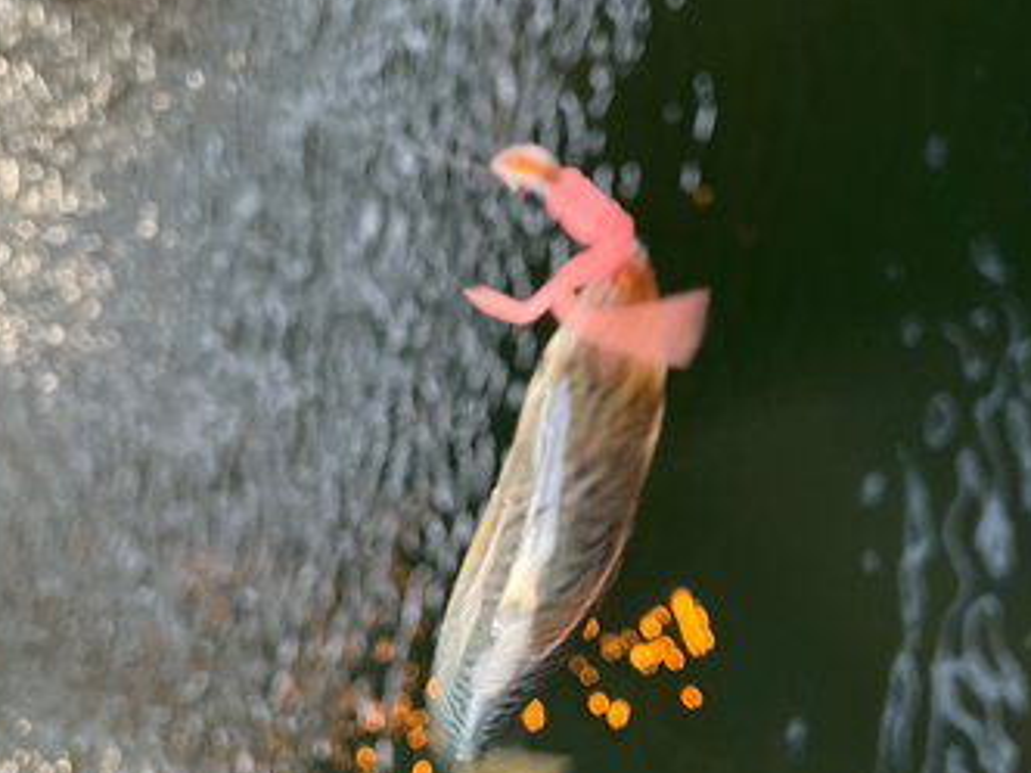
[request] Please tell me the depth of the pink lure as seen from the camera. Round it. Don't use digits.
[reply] Twenty-seven centimetres
